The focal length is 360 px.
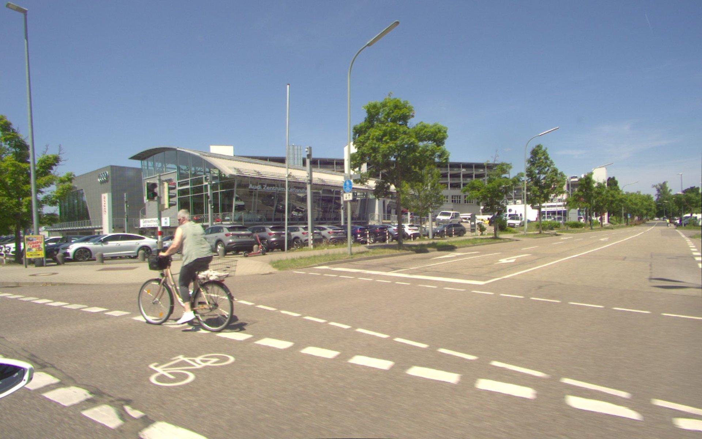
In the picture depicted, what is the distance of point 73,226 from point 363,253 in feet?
224

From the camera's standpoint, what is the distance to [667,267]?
1235 centimetres

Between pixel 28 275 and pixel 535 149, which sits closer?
pixel 28 275

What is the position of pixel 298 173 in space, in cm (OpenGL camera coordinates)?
(-694, 665, -4741)

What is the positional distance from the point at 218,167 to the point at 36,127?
21767mm

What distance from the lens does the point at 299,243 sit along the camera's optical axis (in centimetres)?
2310

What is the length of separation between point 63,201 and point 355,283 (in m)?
16.6

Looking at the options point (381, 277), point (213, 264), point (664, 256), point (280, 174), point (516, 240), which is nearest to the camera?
point (213, 264)

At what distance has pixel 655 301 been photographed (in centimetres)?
711

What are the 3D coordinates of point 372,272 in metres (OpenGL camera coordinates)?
(0.70, -1.47, -11.79)

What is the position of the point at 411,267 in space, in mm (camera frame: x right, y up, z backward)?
(2202, -1448, -13171)

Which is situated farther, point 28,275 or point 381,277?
point 28,275

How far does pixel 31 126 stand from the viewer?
48.0 ft

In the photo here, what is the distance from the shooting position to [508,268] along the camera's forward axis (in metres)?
12.7

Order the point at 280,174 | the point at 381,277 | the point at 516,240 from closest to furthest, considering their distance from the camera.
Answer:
the point at 381,277 → the point at 516,240 → the point at 280,174

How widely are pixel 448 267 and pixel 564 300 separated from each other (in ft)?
17.9

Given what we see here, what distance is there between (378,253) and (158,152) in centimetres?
4107

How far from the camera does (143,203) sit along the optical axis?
60.0m

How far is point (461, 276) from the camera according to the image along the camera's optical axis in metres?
10.9

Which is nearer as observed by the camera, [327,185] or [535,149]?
[535,149]

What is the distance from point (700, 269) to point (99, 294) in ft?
59.8

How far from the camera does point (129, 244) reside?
19.4 meters

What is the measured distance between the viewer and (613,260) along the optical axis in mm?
14874
